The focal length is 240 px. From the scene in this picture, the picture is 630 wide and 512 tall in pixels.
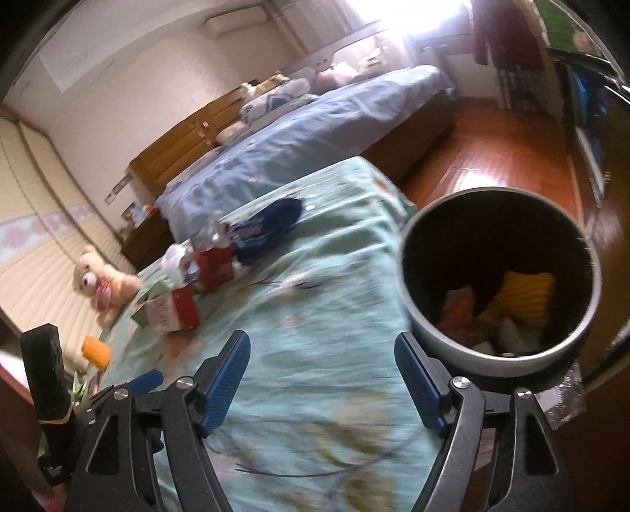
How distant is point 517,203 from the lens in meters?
0.195

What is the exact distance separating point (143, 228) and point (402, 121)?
220.9 cm

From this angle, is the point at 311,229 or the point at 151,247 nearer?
the point at 311,229

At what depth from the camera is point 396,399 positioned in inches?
4.82

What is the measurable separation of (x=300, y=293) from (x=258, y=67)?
334.2 centimetres

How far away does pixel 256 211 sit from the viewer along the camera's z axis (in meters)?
0.405

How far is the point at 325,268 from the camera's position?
22.3cm

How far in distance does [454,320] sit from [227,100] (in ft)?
9.744

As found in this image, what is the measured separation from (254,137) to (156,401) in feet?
4.933

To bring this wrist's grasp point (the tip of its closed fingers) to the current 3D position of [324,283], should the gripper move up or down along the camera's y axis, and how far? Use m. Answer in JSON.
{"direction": "up", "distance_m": 0.025}

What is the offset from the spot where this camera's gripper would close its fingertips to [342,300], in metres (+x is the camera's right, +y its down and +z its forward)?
(0.017, -0.013, 0.063)

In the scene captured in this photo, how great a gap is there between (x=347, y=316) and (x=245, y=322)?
0.349 ft

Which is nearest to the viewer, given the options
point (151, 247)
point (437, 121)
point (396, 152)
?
point (396, 152)

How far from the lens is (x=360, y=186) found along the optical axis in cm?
29.3

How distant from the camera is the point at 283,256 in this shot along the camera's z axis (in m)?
0.267

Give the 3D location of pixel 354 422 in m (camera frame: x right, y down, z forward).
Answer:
(0.020, 0.090, 0.123)

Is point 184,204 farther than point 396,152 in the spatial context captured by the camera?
No

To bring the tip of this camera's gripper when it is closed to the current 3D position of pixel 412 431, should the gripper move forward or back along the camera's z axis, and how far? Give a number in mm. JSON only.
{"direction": "back", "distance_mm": 24}

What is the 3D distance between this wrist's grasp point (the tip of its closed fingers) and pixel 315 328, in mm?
56

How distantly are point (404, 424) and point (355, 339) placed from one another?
69mm

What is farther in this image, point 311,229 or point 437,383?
point 311,229

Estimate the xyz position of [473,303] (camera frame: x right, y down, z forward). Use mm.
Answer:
(194, 41, 262)

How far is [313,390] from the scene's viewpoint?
0.150 m

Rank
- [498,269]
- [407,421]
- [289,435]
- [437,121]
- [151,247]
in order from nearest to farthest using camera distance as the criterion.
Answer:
[407,421] < [289,435] < [498,269] < [437,121] < [151,247]

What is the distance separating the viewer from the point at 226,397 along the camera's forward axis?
0.276 ft

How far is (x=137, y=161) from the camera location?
1.741m

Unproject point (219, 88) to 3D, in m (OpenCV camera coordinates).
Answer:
(-1.161, -2.107, 2.033)
